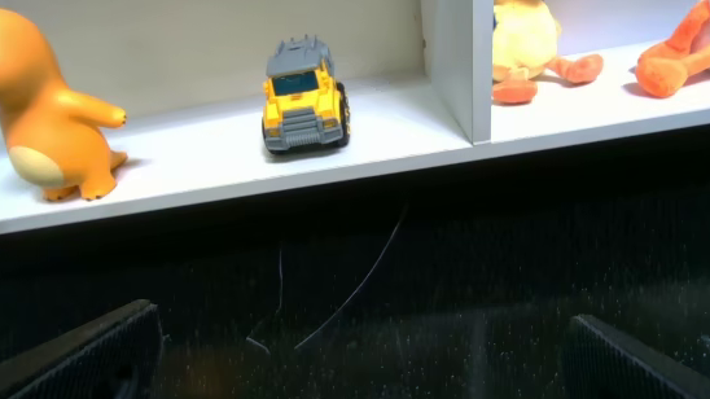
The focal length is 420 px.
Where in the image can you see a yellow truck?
(306, 97)

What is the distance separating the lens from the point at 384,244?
362 millimetres

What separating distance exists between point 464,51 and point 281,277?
219mm

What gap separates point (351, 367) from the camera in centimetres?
26.5

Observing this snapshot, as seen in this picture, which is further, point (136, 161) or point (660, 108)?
point (136, 161)

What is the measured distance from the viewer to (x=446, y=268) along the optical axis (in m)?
0.33

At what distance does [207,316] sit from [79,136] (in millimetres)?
163

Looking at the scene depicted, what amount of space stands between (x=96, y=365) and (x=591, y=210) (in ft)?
1.23

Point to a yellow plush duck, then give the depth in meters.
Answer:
[530,36], 0.335 meters

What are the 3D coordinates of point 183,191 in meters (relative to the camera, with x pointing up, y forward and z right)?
(0.006, 0.300, -0.125)

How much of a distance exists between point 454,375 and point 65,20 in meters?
0.47

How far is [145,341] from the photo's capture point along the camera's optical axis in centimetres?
9.1

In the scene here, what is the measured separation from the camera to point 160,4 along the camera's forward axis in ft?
1.32

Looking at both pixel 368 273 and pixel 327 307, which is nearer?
pixel 327 307

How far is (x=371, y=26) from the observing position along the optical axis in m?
0.42

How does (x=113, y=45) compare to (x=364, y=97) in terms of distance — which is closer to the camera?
(x=364, y=97)

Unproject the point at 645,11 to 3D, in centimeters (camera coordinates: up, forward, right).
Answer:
(17.3, 39.6, 26.7)

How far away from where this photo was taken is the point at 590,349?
87mm

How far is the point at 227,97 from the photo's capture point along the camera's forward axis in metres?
0.46
